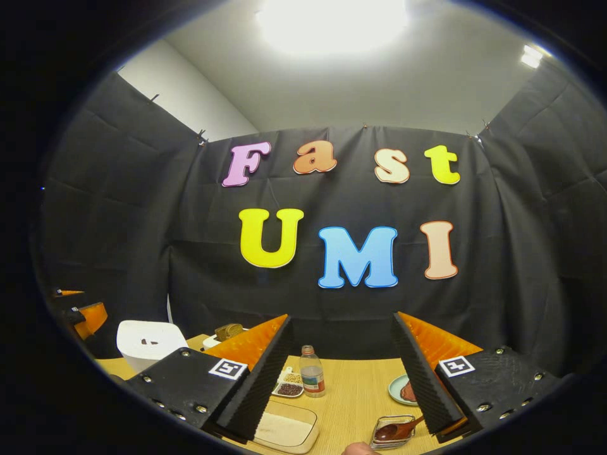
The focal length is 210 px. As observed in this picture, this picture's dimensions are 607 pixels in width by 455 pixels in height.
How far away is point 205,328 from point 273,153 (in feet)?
3.989

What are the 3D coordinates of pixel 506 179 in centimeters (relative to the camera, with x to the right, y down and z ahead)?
(101.0, -30.0, 61.3)

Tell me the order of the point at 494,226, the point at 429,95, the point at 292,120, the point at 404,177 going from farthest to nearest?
the point at 292,120 → the point at 429,95 → the point at 404,177 → the point at 494,226

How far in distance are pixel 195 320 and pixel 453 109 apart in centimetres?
339.7

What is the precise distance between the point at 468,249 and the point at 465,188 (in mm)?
379

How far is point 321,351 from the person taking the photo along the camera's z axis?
756mm

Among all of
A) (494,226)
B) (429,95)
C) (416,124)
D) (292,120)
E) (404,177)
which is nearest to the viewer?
(494,226)

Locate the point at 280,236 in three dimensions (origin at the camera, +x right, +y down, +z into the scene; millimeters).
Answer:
(-111, 49, 971)

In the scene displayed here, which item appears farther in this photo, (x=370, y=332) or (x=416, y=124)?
(x=416, y=124)

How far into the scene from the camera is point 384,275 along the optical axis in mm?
790

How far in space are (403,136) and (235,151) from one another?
1.071 meters

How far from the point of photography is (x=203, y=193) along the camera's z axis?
114.8 centimetres

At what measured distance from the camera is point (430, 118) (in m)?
1.915

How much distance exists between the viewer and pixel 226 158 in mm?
1212

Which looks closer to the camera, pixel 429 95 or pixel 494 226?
pixel 494 226

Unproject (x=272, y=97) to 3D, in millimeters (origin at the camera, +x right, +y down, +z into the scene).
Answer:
(-490, -1873, 2077)

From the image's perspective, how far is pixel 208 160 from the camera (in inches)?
48.72

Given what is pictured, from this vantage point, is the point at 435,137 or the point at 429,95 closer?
the point at 435,137

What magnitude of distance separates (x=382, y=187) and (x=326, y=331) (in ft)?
2.687

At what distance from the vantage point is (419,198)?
0.864 m

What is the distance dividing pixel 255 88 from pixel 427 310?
2894 mm

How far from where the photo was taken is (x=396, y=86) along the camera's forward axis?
161.1 cm

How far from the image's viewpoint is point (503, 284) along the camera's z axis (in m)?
0.512
